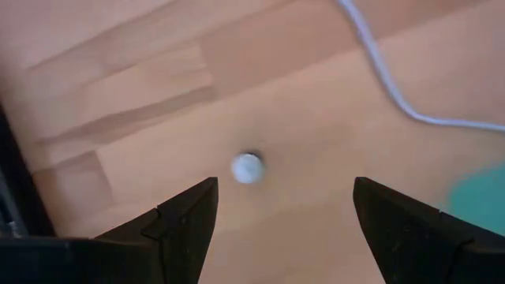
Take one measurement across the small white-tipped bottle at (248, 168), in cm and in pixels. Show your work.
True size ~ 2.0 cm
Endpoints: (248, 152), (248, 183)
Size in the image = 183 - 152 = 31 px
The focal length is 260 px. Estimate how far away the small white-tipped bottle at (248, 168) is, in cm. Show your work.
Distance from the camera = focal length * true size / size in the image = 260 * 2.0 / 31 = 16.8 cm
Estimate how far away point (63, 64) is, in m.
0.191
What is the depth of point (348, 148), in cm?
18.7
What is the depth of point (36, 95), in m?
0.193
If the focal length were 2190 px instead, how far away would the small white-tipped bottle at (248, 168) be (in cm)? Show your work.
Distance from the camera = focal length * true size / size in the image = 2190 * 2.0 / 31 = 141.3 cm
